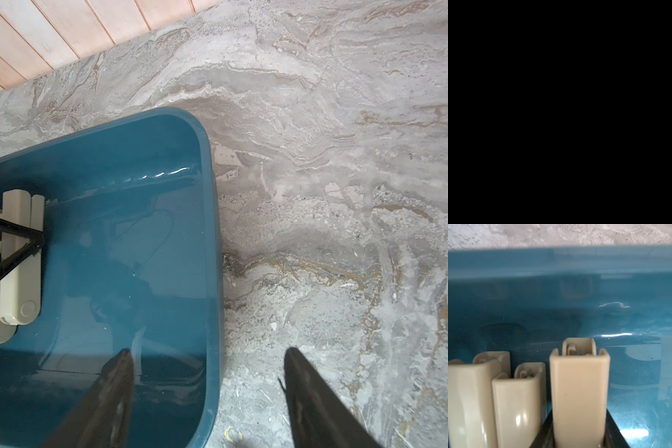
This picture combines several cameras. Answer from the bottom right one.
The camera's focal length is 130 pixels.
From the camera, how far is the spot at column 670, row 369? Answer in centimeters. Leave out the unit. 9.3
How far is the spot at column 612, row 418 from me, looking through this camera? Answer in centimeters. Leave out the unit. 7.2
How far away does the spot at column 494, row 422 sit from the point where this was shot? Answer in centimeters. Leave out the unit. 8.1
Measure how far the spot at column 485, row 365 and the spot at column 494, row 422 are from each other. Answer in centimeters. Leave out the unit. 3.2
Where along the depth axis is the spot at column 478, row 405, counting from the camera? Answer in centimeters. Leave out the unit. 7.8
